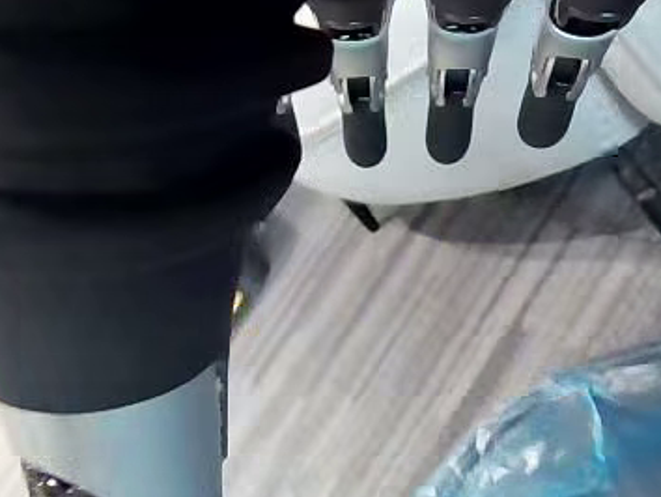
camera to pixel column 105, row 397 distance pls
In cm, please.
Around 9.3 cm.
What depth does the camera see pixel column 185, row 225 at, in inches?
Around 2.5 in.
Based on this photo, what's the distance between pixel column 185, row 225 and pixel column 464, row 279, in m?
Around 0.696 m.
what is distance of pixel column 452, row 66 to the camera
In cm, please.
Around 15.0 cm.
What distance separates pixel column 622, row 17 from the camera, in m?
Around 0.119 m.
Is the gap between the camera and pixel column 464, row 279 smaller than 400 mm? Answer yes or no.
No.
